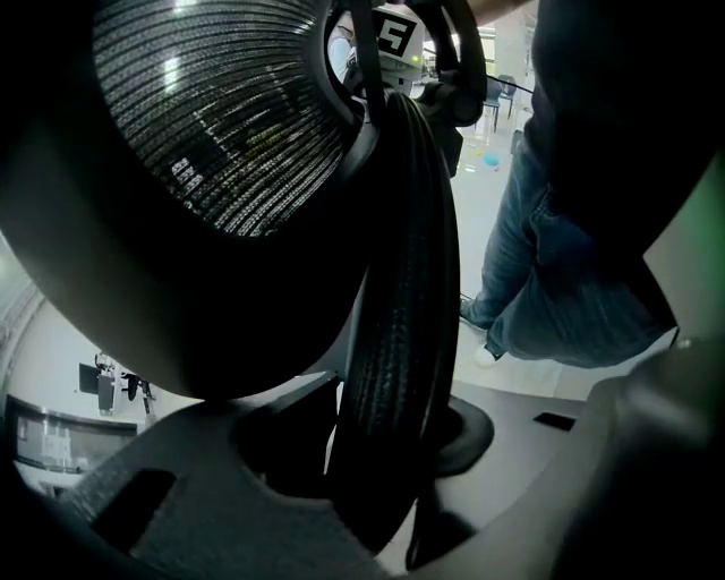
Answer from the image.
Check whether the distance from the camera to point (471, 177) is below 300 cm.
Yes
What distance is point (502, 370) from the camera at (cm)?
Approx. 76.8 cm
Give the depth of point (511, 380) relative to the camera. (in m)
Approx. 0.728 m
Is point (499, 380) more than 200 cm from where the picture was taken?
No
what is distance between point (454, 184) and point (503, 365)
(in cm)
Approx. 167.5 cm
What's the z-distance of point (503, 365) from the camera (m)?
Approx. 0.778 m
